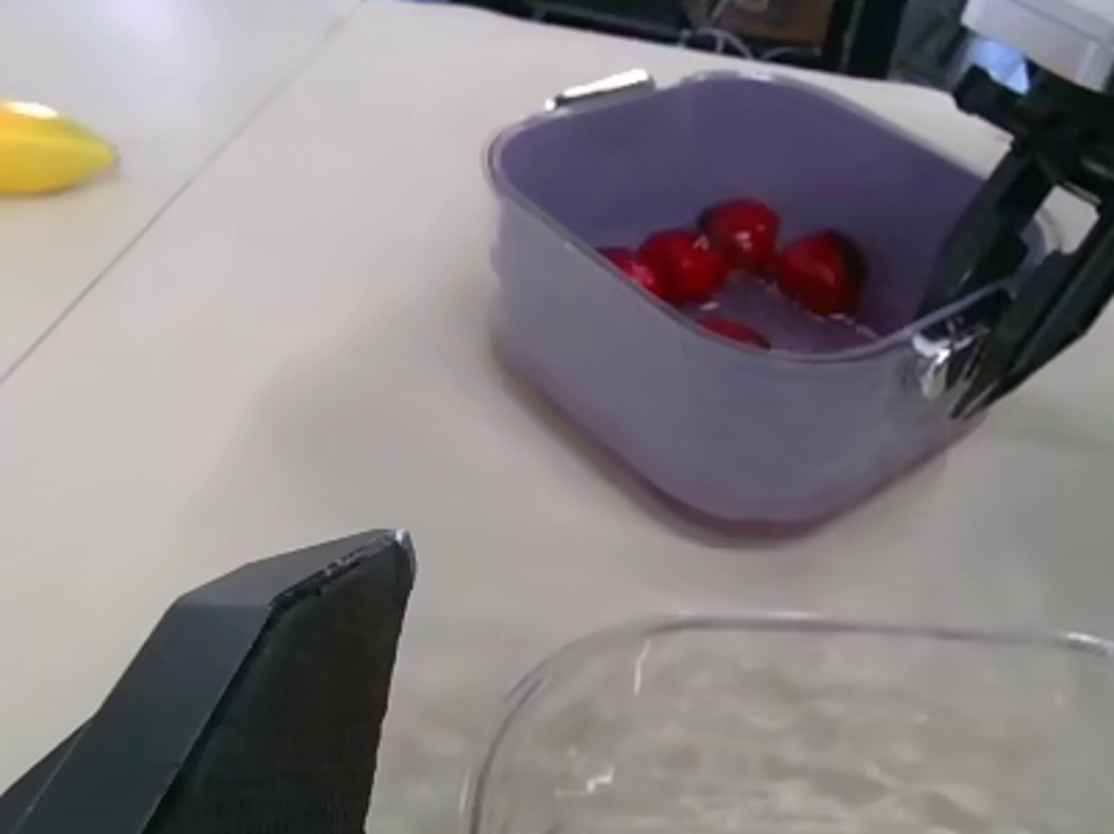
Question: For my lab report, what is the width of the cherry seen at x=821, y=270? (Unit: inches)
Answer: 1.2 inches

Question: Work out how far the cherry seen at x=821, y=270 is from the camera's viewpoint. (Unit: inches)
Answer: 15.1 inches

